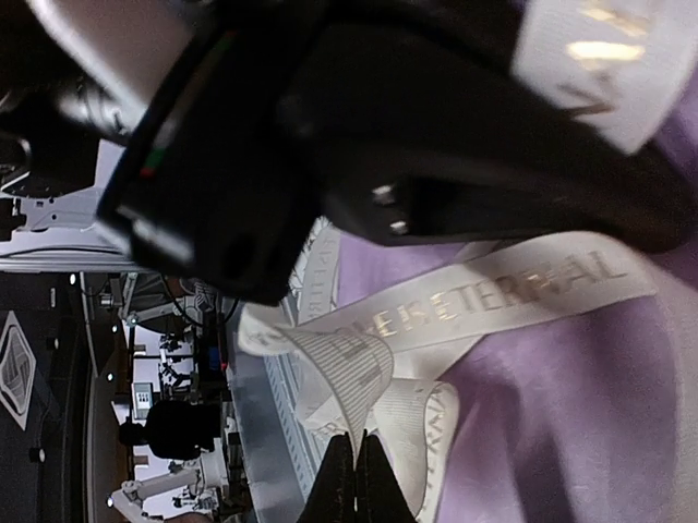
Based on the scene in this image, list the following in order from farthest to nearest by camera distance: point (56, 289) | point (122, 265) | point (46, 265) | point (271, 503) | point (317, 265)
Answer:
point (56, 289), point (122, 265), point (46, 265), point (271, 503), point (317, 265)

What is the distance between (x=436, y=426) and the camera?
118 mm

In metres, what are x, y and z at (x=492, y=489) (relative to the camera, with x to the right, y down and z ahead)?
(0.047, 0.076, 0.101)

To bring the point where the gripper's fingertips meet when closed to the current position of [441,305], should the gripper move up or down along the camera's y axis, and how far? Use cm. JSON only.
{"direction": "up", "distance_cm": 3.9}

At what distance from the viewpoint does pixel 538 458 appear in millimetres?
90

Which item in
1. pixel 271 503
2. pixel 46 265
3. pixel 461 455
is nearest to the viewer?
pixel 461 455

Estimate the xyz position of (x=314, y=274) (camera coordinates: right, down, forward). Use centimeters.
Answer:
(-1.7, 0.7, 17.1)

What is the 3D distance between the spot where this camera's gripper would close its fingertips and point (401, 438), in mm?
40

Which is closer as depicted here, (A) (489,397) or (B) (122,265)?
(A) (489,397)

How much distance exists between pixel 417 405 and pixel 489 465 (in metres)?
0.03

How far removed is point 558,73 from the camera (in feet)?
0.15

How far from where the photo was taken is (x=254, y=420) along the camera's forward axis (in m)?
0.54

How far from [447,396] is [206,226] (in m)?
0.10

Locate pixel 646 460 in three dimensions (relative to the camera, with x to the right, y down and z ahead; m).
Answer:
(0.074, 0.050, 0.063)

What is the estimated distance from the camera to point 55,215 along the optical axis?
30.7 cm

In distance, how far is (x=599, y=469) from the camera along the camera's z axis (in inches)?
2.88

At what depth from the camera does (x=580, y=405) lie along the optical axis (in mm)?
81

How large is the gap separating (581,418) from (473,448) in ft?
0.14

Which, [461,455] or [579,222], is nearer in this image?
[579,222]

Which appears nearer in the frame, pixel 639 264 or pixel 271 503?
pixel 639 264

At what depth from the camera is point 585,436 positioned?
0.259 feet

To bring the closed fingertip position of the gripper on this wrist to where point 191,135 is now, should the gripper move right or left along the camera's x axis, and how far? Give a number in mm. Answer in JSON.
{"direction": "left", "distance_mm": 25}

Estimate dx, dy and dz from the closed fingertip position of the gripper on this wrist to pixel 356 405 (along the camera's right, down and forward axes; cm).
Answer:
(0.0, -1.3, 0.2)

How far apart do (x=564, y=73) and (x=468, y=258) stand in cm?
6.0

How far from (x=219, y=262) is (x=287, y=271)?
0.02m

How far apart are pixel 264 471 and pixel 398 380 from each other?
49.3 centimetres

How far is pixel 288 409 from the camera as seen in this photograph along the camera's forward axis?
0.36m
